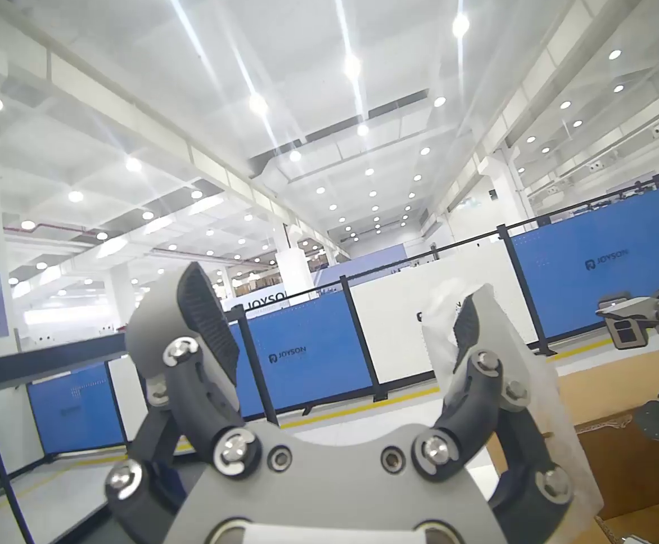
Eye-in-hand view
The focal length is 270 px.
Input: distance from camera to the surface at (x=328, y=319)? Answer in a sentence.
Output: The surface at (x=328, y=319) is at a depth of 255.0 cm.
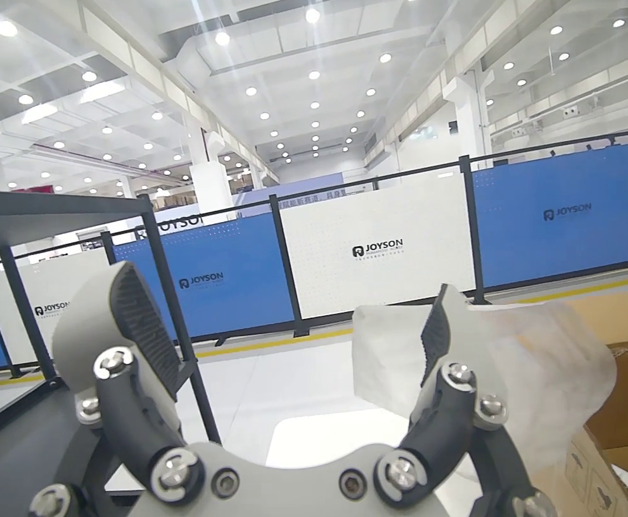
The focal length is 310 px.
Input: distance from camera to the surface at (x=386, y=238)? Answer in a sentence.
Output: The surface at (x=386, y=238) is at a depth of 244.2 cm.
